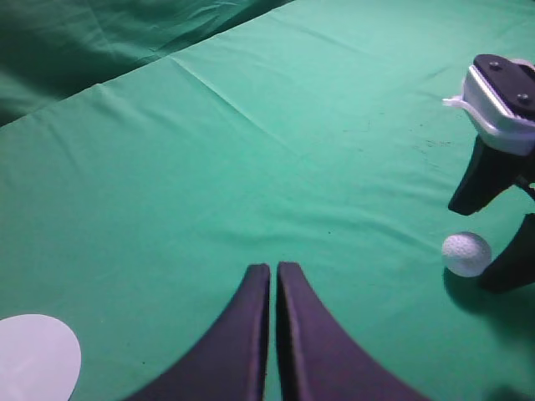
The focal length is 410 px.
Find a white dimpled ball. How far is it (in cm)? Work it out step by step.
Position in the image: (466, 255)
Endpoints: (466, 231), (466, 276)
Size in the image = 276 − 231 = 45 px
Real size ≈ 3.9 cm
Depth = focal length × real size / size in the image = 410 × 3.9 / 45 = 35.5 cm
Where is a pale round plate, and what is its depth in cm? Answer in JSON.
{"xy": [39, 347], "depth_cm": 36.8}
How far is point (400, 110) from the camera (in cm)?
55.4
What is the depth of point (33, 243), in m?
0.46
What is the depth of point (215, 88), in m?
0.64
